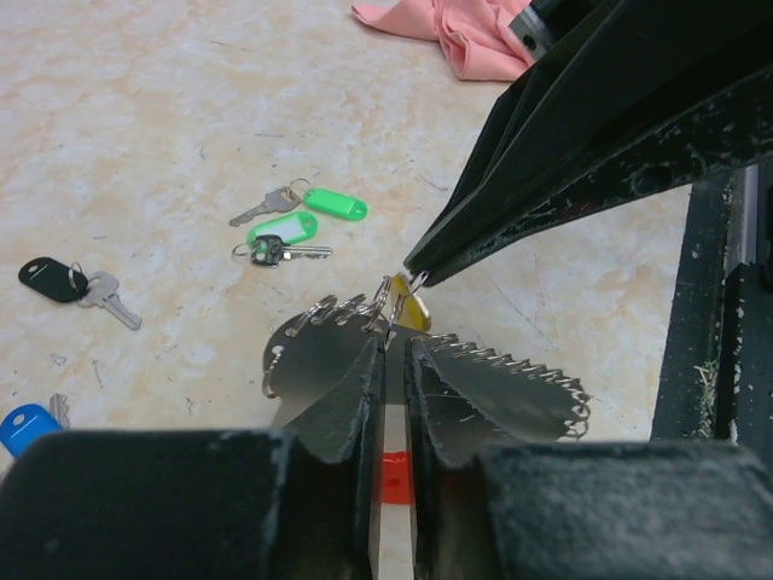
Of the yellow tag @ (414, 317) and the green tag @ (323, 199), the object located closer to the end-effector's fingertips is the yellow tag.
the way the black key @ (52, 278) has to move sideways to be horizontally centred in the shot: right.
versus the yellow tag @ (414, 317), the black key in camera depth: farther
